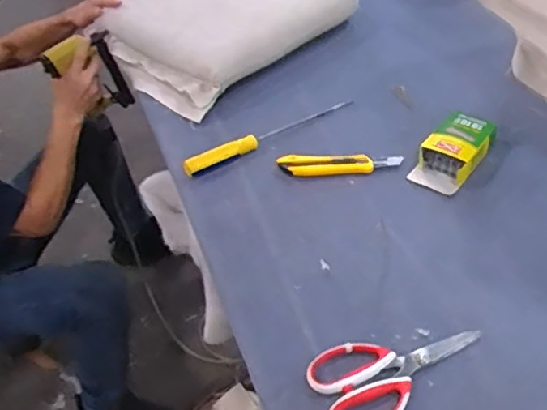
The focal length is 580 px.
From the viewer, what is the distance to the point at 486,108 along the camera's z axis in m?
0.963

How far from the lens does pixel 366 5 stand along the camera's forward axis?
47.96 inches

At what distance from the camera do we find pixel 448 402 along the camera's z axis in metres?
0.599

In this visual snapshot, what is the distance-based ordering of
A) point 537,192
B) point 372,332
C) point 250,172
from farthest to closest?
point 250,172 → point 537,192 → point 372,332

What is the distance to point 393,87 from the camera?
1017mm

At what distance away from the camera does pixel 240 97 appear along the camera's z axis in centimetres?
100.9

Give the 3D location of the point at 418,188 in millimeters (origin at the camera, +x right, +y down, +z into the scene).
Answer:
(214, -25, 833)

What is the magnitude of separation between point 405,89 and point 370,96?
70mm

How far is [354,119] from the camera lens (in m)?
0.966

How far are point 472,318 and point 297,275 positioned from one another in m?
0.226

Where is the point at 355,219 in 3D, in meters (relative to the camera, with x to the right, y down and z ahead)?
(0.116, 0.020, 0.802)

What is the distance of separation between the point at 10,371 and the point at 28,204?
73.9 centimetres

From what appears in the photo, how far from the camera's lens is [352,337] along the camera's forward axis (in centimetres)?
67.4

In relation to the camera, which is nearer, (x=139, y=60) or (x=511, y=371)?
(x=511, y=371)

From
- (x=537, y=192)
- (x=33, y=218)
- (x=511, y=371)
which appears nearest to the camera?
(x=511, y=371)

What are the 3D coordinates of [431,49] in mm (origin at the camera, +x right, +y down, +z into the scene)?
(310, -303, 1091)

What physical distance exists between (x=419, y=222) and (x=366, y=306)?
0.158m

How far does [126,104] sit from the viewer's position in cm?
137.0

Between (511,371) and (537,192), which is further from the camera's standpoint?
(537,192)

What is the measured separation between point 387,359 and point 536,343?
0.166 meters

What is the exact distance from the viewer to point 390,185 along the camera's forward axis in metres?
0.840

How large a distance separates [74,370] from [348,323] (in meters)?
1.314
